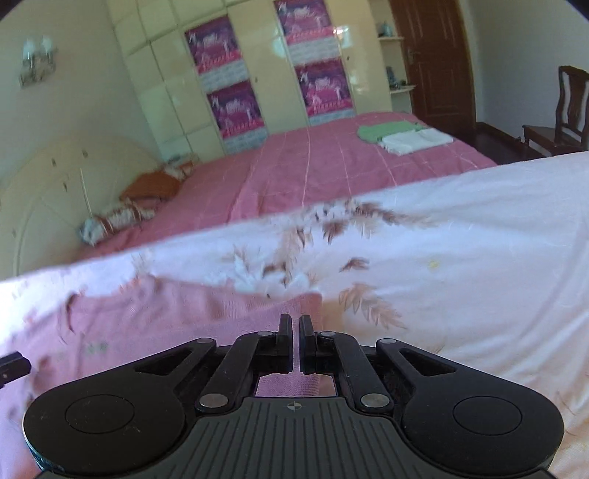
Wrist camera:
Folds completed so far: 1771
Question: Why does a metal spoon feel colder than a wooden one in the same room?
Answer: Metal conducts heat away from your hand faster than wood does.

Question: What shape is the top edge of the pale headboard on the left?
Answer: The top edge of the headboard is curved like an arch.

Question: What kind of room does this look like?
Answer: It looks like a bedroom.

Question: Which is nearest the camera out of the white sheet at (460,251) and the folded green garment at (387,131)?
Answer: white sheet

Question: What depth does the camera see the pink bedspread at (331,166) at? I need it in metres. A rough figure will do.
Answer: 1.0

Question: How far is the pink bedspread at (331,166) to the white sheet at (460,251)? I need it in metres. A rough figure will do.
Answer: 0.9

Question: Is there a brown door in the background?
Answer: Yes, there is.

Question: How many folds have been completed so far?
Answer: 1771 folds

